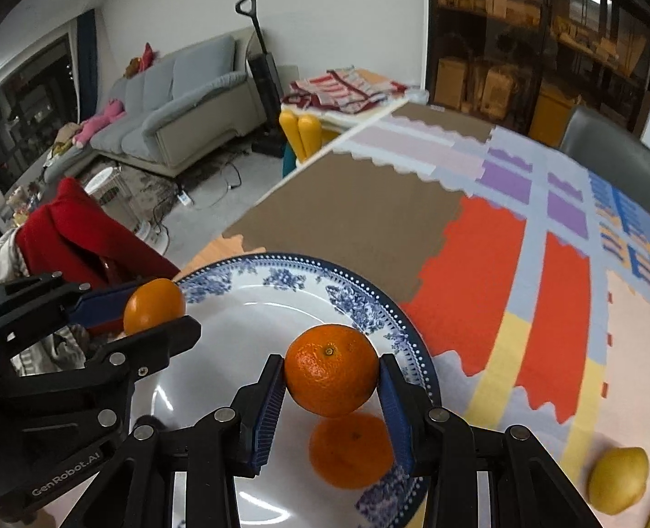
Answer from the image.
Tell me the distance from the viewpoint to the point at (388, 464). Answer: Approximately 0.10 metres
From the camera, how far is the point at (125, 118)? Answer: Approximately 2.13 metres
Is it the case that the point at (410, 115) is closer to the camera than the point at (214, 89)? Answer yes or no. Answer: Yes
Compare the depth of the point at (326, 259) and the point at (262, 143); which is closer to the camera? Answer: The point at (326, 259)
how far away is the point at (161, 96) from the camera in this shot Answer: Approximately 1.88 metres
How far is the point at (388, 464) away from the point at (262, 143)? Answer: Approximately 1.91 metres
